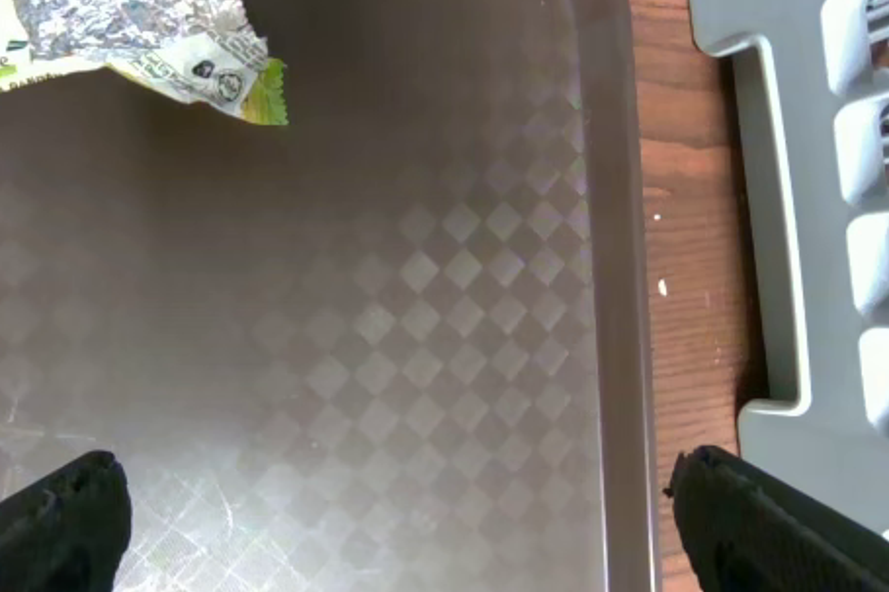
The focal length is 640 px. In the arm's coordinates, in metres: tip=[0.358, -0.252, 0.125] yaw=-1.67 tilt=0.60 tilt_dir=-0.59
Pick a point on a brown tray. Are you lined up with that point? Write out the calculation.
Brown tray: pixel (311, 309)
Going straight down, the gripper lands at: (276, 380)
Gap right in the image ≈ 0.012 m
Gap up in the image ≈ 0.024 m
Image right, in the arm's axes = (cos(yaw), sin(yaw)) = (cos(-1.67), sin(-1.67)) = (-0.099, -0.995)
Image up, in the arm's axes = (-sin(yaw), cos(yaw)) = (0.995, -0.099)
Move = gap right × image right + gap up × image up = 0.012 × (-0.099, -0.995) + 0.024 × (0.995, -0.099) = (0.023, -0.014) m
Goal = tip + move = (0.358, -0.252) + (0.023, -0.014) = (0.381, -0.266) m
Length of the move = √(0.023² + (-0.014)²) = 0.027 m
Lined up (within 0.02 m)? 0.027 ≥ 0.02, so no
